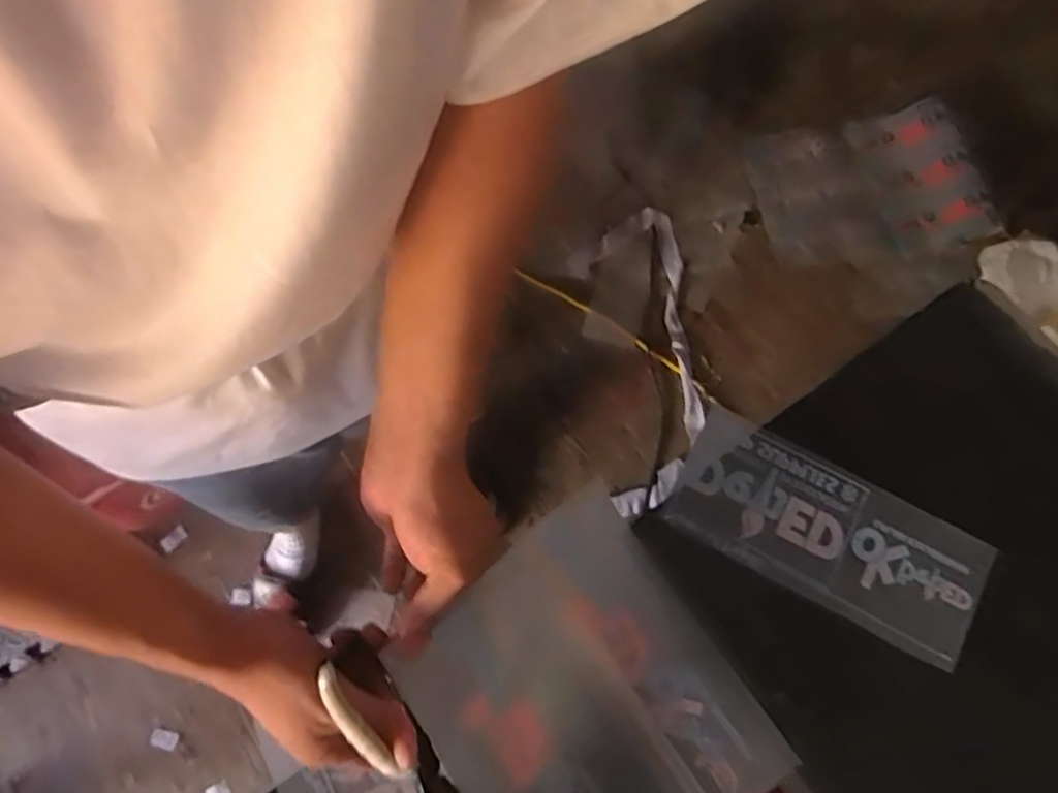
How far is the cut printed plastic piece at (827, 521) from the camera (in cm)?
53.7
